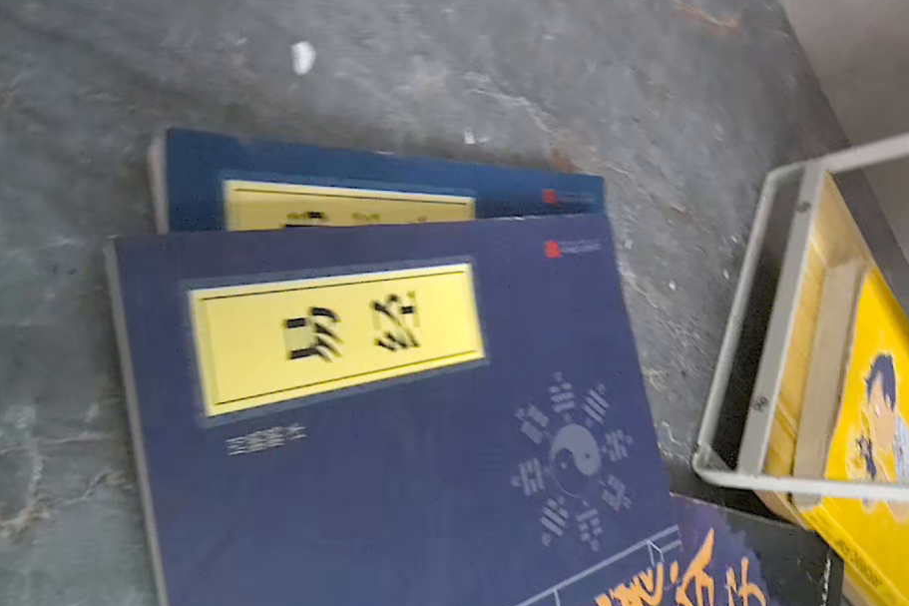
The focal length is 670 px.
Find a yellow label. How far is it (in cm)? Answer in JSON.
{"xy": [288, 338], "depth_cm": 18.6}
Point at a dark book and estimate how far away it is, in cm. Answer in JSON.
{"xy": [222, 181], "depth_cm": 18.3}
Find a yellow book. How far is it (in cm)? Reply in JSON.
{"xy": [880, 430], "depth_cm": 38.3}
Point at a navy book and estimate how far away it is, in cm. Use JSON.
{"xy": [401, 467], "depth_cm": 20.4}
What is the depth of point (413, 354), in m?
0.212
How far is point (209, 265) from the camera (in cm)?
17.2
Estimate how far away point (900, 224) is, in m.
0.611
